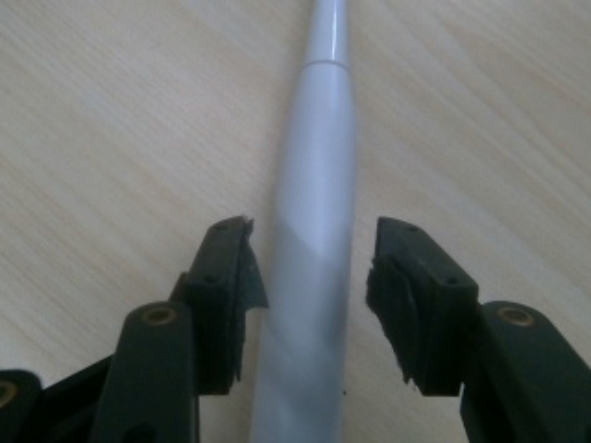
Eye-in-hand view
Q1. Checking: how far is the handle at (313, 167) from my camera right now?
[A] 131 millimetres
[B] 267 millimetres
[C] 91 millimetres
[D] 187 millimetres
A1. [A]

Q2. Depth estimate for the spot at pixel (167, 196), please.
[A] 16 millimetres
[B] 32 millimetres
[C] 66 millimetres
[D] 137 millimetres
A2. [D]

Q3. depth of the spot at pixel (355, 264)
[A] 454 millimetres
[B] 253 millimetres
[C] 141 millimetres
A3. [C]

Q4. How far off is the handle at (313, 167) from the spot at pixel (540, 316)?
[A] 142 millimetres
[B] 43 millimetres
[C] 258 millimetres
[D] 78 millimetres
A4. [D]

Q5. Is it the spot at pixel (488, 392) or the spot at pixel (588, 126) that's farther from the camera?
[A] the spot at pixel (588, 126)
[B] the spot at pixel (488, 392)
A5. [A]

